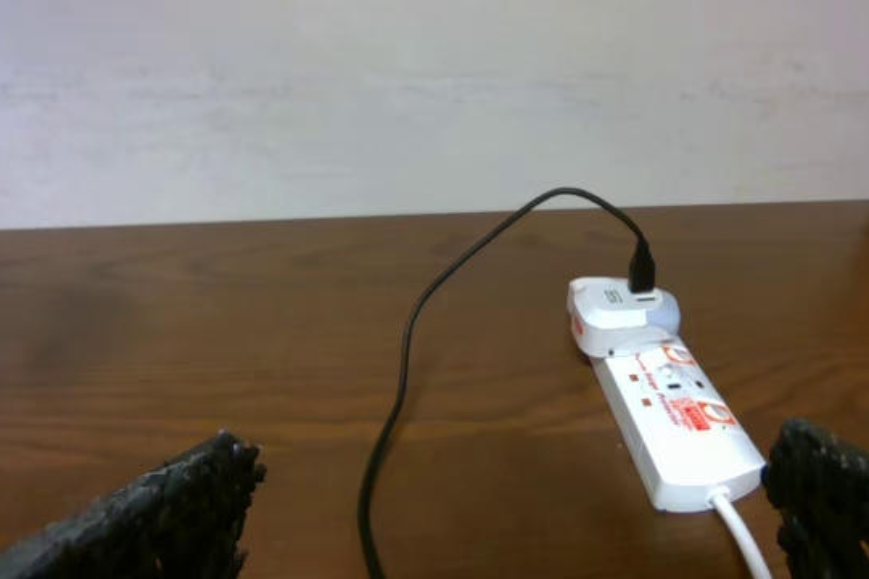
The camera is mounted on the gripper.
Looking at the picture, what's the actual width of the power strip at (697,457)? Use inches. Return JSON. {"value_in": 2.6}
